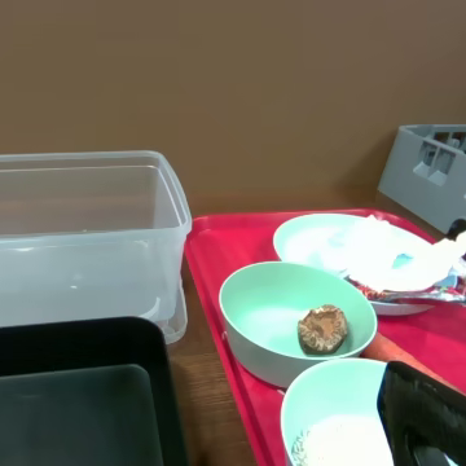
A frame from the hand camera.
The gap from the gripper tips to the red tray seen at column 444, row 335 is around 365 millimeters.
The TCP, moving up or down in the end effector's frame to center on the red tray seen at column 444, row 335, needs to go 171 millimeters down.
